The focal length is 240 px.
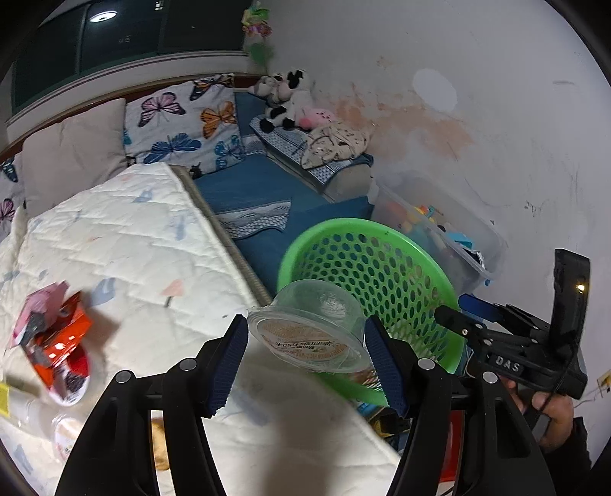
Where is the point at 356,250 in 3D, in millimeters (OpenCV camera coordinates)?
(85, -14, 386)

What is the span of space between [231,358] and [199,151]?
3.502 feet

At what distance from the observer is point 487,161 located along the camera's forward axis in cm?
55.9

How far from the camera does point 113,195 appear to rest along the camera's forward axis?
31.3 centimetres

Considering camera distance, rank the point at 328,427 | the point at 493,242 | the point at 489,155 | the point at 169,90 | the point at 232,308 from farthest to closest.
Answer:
the point at 169,90, the point at 493,242, the point at 489,155, the point at 232,308, the point at 328,427

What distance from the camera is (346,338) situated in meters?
0.108

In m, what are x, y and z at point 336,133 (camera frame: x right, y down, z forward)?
(0.132, -0.531, 0.883)

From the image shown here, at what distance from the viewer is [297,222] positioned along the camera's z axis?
81.3cm

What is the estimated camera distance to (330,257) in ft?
1.249

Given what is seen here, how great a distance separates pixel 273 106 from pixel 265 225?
0.772m

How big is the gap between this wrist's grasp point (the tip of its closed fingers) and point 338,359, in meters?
0.035

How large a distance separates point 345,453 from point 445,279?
0.942ft

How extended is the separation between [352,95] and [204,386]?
1.163m

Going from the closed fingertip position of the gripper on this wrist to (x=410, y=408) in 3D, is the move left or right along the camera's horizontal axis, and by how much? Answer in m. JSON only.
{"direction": "right", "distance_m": 0.034}

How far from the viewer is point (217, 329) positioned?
206 millimetres

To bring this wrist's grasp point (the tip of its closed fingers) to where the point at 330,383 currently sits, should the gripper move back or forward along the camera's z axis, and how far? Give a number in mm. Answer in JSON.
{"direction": "forward", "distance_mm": 59}

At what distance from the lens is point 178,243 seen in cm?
27.1

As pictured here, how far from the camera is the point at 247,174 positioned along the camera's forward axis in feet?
3.375

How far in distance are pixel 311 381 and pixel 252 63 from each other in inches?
79.48

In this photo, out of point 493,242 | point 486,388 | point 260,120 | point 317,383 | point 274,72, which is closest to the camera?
point 486,388

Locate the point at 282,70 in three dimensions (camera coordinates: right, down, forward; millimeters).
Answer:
(-140, -1180, 1114)

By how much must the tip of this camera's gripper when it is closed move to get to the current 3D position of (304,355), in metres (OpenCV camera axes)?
(0.000, 0.023, 0.004)

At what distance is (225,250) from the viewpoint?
0.282 meters

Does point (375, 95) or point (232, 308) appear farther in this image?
point (375, 95)

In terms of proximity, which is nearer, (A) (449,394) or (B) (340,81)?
(A) (449,394)

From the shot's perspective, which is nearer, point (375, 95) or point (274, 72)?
point (375, 95)

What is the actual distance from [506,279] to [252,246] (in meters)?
0.905
